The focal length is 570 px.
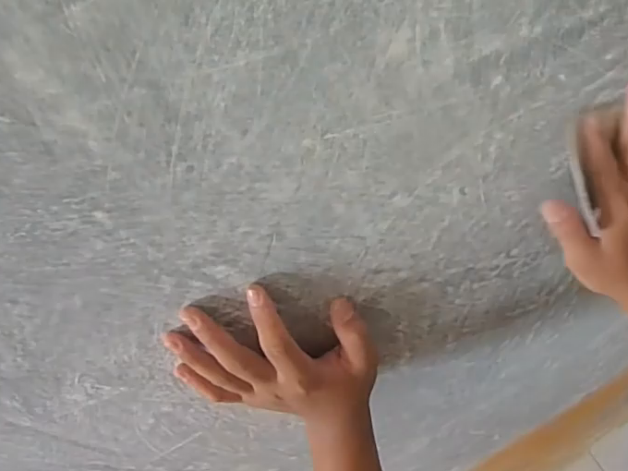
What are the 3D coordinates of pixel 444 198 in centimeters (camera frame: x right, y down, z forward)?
(8.4, -2.4, 35.8)

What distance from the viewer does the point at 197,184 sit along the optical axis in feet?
0.94

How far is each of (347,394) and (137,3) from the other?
307 millimetres

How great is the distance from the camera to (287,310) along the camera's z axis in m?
0.39

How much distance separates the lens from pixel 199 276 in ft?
1.10

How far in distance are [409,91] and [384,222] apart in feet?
0.32

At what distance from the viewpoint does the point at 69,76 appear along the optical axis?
22.1 centimetres

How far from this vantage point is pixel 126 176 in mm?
269

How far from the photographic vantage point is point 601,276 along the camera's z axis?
15.34 inches

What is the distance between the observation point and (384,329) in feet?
1.46

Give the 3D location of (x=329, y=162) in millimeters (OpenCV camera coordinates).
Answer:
(8, -39, 304)

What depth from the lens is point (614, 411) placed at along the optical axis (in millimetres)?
1192

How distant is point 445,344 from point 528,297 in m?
0.09

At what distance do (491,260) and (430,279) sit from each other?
0.181ft

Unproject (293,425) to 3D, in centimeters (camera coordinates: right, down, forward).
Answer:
(-2.7, 18.4, 53.4)

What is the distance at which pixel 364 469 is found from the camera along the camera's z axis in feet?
1.42
